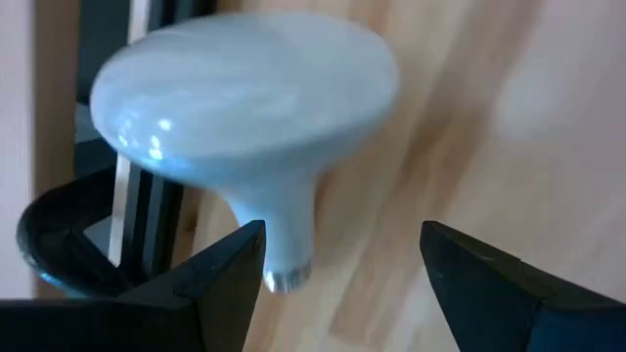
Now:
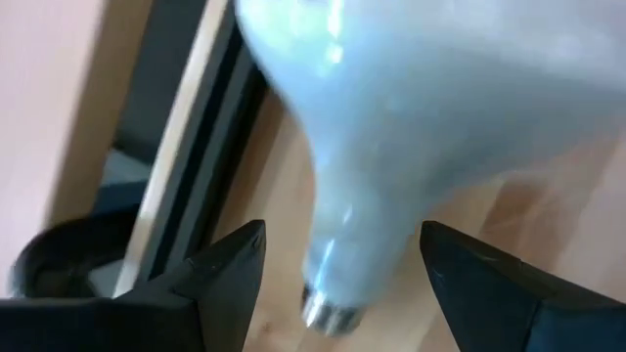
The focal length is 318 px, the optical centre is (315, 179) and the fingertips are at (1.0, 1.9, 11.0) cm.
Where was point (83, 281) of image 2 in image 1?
[80, 237]
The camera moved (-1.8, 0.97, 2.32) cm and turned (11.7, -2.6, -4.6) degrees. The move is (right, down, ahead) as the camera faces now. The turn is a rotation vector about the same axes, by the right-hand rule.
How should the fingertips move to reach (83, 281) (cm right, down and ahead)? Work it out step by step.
In image 1: (80, 237)
Lens distortion: small
With the camera's turn undone = (80, 237) rotated by (-11.7, 2.6, 4.6) degrees = (83, 285)
Shift in y = 285 - 281 = 4 px, too small to triangulate
Estimated depth ≈ 14.5 cm
Right of the camera = (x - centre x) * depth / focal length = (83 - 315) * 14.5 / 318 = -10.6 cm
Down from the camera = (y - centre y) * depth / focal length = (281 - 179) * 14.5 / 318 = 4.7 cm
Offset = (right, down, depth) - fingertips = (-10.6, 4.7, 14.5) - (1.0, 1.9, 11.0) = (-11.6, 2.8, 3.5) cm
Would closing now pinch that exact spot? no
